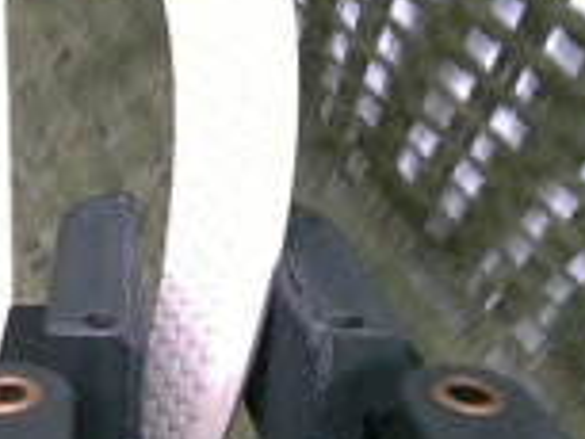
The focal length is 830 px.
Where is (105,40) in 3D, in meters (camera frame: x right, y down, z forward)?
(-0.053, -0.051, 0.229)

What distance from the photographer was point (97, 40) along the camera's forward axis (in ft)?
0.750

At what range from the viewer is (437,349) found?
0.665 feet

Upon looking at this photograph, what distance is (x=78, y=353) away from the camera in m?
0.074

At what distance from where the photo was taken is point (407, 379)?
7.7 cm

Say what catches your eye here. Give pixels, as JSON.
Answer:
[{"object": "hanger", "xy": [208, 47]}]

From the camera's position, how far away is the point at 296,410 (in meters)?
0.083

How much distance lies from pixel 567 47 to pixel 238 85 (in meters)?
0.073

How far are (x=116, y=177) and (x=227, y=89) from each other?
131mm

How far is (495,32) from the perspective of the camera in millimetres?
150

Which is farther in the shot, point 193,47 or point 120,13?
point 120,13

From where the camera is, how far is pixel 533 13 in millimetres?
141

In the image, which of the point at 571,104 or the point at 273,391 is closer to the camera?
the point at 273,391

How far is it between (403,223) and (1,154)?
0.102 metres

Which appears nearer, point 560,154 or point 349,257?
point 349,257

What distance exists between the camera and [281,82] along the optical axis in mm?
84

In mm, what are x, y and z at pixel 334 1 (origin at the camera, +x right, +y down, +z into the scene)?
(8, -45, 177)
